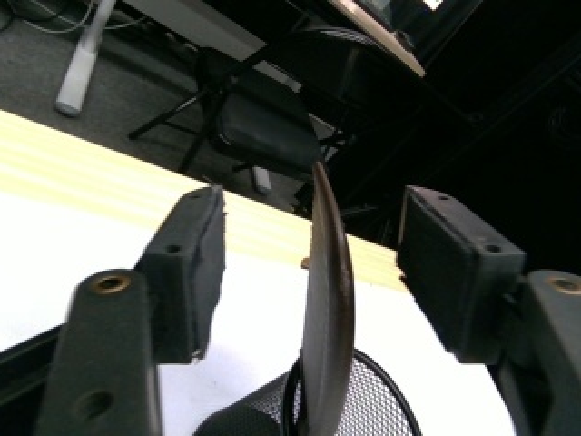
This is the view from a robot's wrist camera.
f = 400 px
Using depth, how far is the comb at <325, 300> from the point at <224, 402>?
20.5 centimetres.
Depth of the point at <109, 122> from the viewer?
130.9 centimetres.
Would the comb at <325, 300> be more than 6.7 centimetres from the camera in this shot? Reply YES or NO.
YES.
What margin of depth does the point at <471, 86> have over the point at <369, 33>?
16.8 centimetres.
Distance of the point at <498, 302> relative to the point at <37, 79>?
148.9 centimetres.
Does the point at <498, 302> fall at a range of less than 20 centimetres from the camera? Reply YES or NO.
YES.
Is the point at <35, 117> or the point at <224, 402> the nearer one?
The point at <224, 402>.
